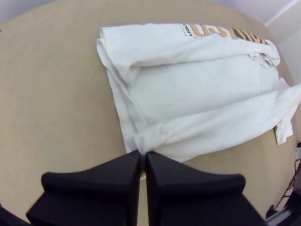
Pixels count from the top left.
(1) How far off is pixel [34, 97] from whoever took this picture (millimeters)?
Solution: around 168 millimeters
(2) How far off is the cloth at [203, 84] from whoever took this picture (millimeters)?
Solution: around 251 millimeters
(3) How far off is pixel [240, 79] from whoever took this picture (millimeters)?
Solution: around 288 millimeters
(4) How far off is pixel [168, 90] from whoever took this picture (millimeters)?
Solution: around 229 millimeters
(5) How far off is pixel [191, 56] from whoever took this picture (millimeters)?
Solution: around 244 millimeters
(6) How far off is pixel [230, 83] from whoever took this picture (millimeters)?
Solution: around 273 millimeters
